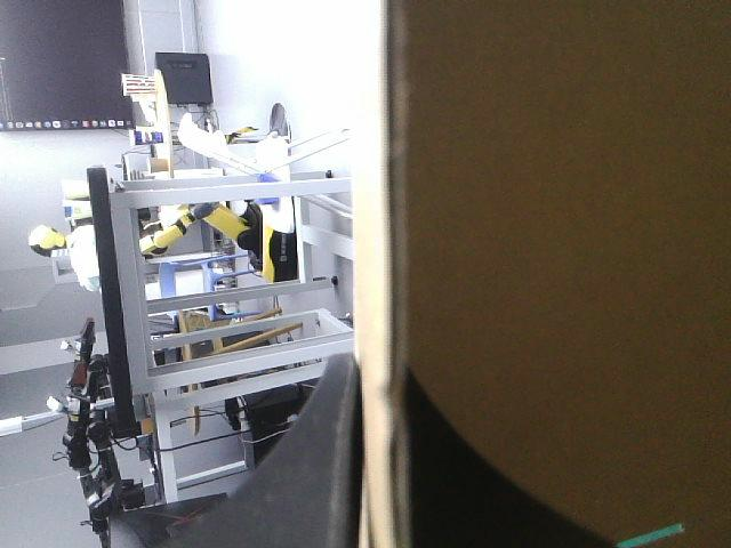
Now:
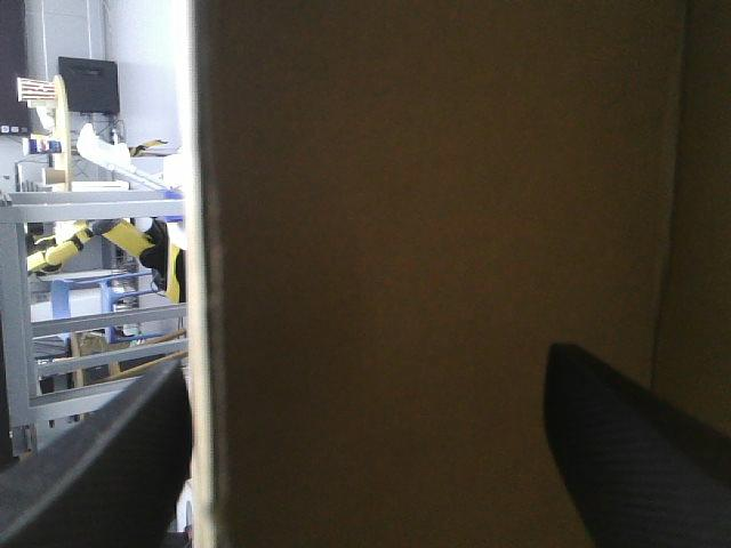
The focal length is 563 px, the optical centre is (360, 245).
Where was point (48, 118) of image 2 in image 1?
[150, 110]
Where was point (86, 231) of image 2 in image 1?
[188, 215]
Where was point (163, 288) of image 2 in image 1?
[259, 268]
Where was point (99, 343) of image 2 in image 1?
[203, 320]
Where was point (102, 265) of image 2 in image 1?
[203, 248]
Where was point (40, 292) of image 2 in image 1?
[149, 274]
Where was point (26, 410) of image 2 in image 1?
[145, 380]
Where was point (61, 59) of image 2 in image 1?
[158, 55]
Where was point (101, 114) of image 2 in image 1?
[195, 105]
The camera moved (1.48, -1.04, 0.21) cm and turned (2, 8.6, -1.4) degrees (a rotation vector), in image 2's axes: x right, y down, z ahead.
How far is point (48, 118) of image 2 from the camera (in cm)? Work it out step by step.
Match in image 1: (150, 110)
Lens distortion: small
Without the rotation = (150, 110) rotated by (-2, -8.6, 1.4) degrees = (53, 115)
Disparity in x = 53 - 48 = 5 px, too small to triangulate
Depth by eye ≈ 352.8 cm
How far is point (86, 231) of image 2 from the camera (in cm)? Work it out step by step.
Match in image 1: (188, 215)
Lens distortion: small
Without the rotation = (188, 215) rotated by (-2, -8.6, 1.4) degrees = (91, 228)
Disparity in x = 91 - 86 = 5 px, too small to triangulate
Depth by eye ≈ 276.3 cm
